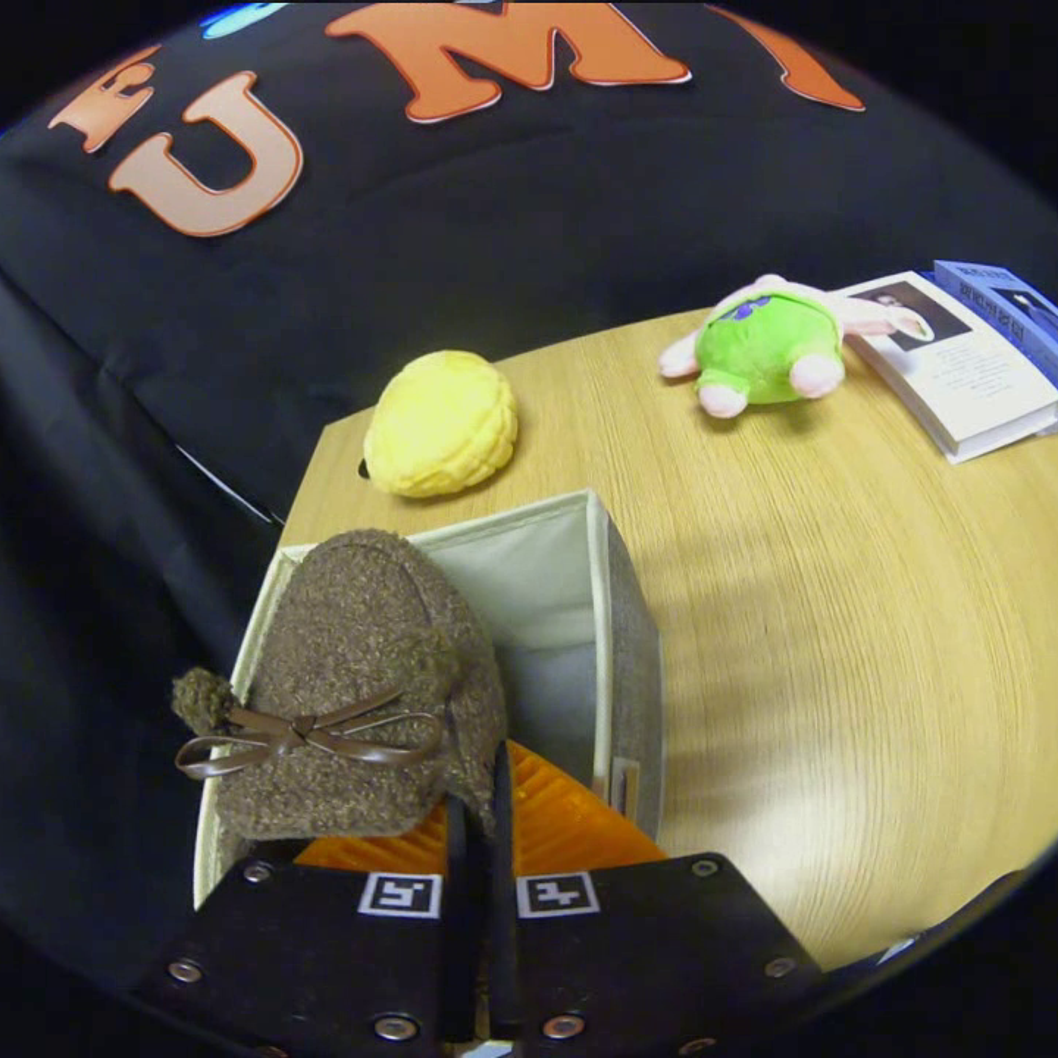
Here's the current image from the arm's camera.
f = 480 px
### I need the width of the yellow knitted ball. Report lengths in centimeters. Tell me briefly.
The yellow knitted ball has a width of 14.0 cm.

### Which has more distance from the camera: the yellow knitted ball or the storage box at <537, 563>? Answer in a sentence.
Of the storage box at <537, 563> and the yellow knitted ball, the camera is farther from the yellow knitted ball.

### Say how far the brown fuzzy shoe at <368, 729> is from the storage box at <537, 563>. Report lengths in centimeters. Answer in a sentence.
The storage box at <537, 563> lies at a distance from the brown fuzzy shoe at <368, 729> of about 13.4 cm.

